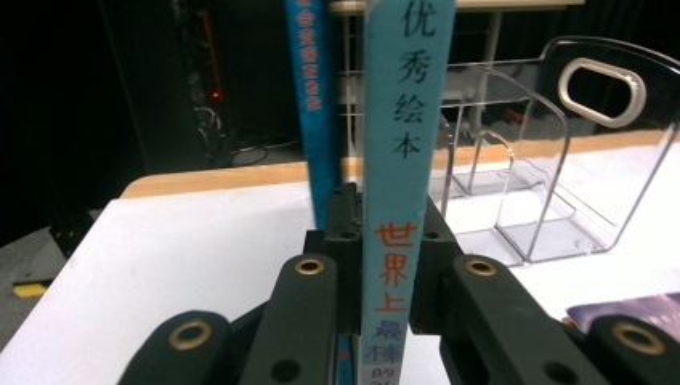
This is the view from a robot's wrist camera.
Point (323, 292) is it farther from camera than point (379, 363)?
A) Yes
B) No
B) No
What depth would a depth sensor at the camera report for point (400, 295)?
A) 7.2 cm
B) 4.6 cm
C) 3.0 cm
A) 7.2 cm
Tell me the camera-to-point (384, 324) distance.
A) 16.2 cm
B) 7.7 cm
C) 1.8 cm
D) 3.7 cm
B) 7.7 cm
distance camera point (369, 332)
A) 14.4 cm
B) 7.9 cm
B) 7.9 cm
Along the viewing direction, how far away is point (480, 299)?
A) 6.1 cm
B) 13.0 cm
A) 6.1 cm
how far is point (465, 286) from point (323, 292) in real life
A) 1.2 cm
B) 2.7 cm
B) 2.7 cm
